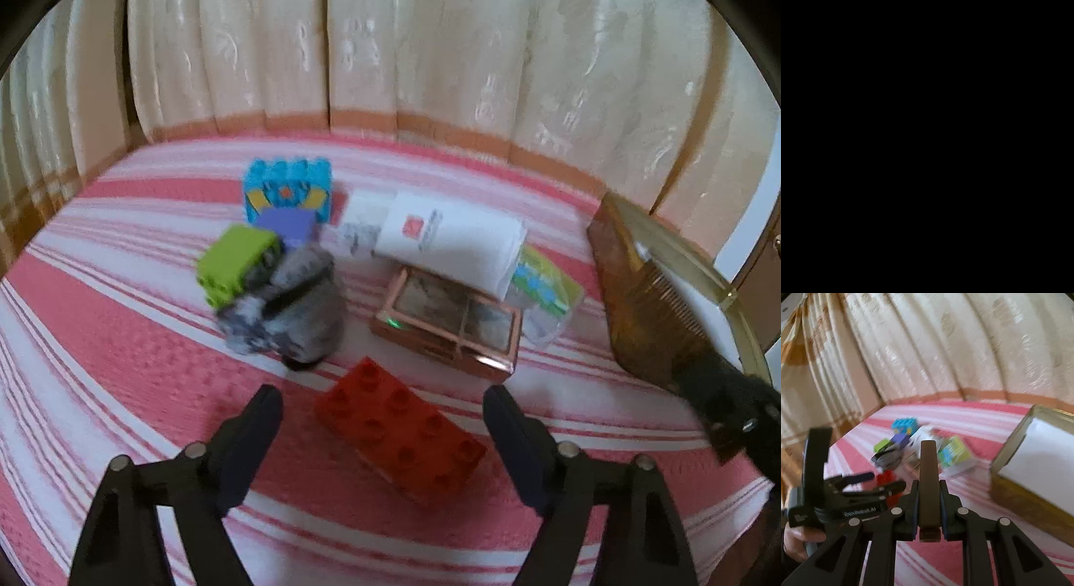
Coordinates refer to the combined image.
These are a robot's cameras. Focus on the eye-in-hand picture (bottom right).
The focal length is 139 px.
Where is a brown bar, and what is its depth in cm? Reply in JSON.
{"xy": [929, 473], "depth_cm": 11.3}
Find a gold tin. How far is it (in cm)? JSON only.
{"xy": [1038, 484], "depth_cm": 13.4}
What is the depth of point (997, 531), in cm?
6.0
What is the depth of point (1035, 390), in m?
0.26
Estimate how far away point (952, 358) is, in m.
0.38
